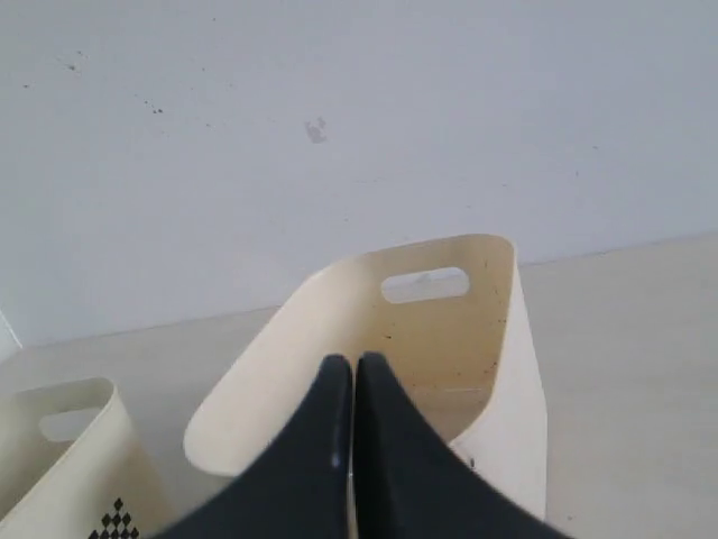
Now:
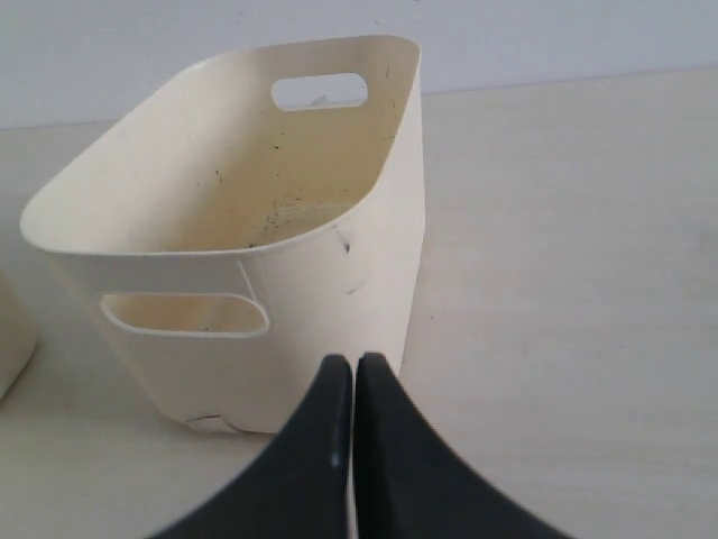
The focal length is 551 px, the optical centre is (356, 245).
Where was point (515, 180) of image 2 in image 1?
[633, 350]
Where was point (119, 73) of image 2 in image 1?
[246, 275]
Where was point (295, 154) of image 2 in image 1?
[406, 342]
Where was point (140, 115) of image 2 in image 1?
[273, 328]
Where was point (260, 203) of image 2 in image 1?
hidden
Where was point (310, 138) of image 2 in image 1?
[419, 326]
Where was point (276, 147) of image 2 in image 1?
[388, 337]
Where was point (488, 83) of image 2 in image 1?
[586, 249]
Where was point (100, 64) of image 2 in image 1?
[230, 269]
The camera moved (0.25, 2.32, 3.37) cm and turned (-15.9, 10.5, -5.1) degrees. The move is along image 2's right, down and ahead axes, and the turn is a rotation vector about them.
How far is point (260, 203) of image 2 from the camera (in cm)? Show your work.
In image 1: hidden, so can't triangulate
Depth by eye ~ 47.9 cm
